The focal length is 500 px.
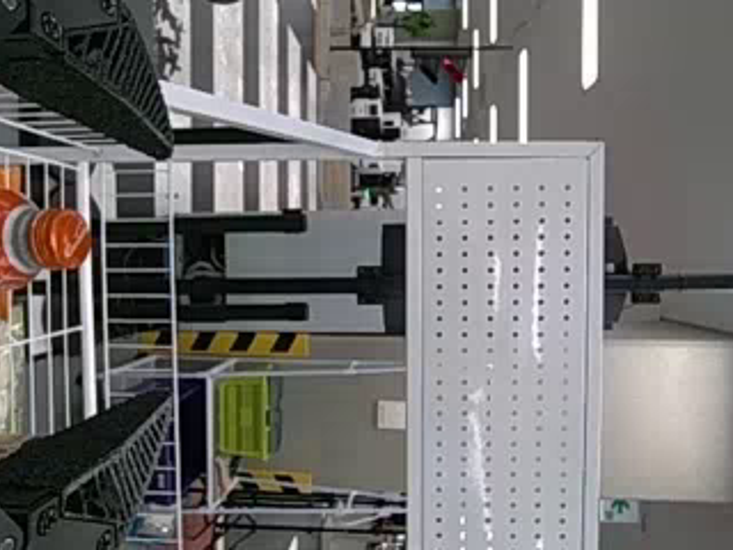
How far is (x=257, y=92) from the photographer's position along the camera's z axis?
12.367 feet

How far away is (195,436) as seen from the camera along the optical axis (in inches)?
76.94

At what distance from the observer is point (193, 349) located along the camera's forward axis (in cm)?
221.6

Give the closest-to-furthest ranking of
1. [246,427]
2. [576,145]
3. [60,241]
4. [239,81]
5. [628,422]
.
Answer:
[60,241]
[576,145]
[246,427]
[628,422]
[239,81]

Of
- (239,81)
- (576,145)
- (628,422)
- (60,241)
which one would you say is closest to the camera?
(60,241)

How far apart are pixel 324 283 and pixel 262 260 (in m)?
0.91

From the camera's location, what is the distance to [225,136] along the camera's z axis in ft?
5.49

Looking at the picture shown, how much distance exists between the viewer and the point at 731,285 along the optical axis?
1.31 meters

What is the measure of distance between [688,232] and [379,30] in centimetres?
675.4

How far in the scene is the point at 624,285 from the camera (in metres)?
1.35

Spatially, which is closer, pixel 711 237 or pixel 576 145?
pixel 576 145

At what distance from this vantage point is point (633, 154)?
126.86 inches

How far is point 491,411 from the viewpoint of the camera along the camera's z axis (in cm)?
49.7

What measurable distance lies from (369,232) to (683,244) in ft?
5.65

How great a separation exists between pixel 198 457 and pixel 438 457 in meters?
1.71

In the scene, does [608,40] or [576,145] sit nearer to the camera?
[576,145]

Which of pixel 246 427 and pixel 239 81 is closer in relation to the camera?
pixel 246 427

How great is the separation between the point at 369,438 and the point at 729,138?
218.5cm

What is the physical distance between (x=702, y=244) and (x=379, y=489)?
198.0 cm

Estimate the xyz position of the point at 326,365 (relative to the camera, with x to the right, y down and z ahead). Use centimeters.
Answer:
(-18.1, 40.5, 222.5)

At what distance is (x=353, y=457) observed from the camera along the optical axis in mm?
2207

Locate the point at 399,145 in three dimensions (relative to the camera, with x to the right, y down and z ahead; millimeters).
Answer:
(33, -128, 491)

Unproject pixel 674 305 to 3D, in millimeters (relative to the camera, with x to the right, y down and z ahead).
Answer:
(1608, 162, 2574)
